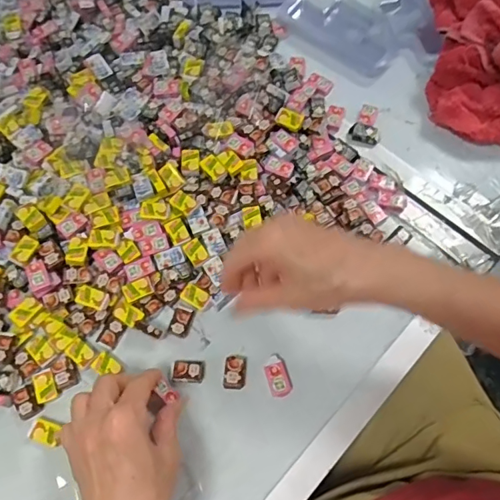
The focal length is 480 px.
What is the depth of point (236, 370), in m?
0.410
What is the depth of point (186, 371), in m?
0.412
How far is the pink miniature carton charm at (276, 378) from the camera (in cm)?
41.5
